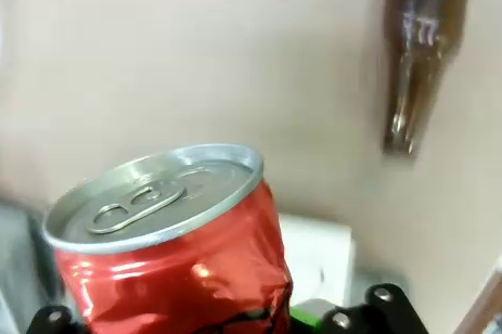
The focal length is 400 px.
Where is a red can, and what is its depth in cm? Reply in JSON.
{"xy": [167, 243], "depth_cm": 9.1}
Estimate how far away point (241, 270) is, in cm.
9.8
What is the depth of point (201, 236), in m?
0.09
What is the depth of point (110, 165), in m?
0.33
